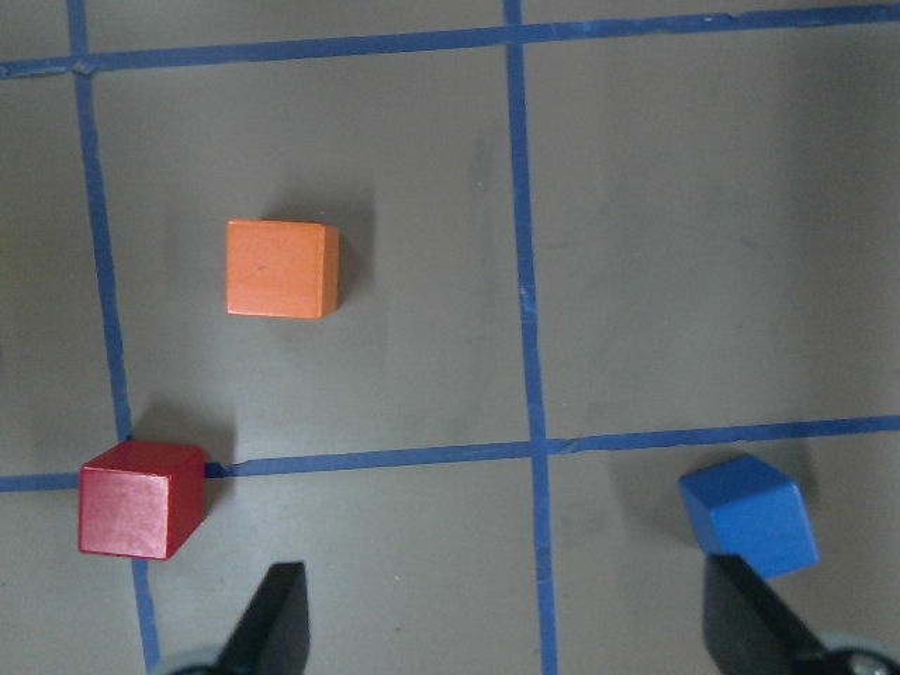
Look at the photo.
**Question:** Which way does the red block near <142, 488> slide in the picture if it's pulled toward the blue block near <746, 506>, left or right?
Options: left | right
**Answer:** right

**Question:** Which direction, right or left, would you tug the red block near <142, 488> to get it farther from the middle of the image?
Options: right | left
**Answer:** left

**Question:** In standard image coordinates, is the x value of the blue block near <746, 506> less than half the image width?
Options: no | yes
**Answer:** no

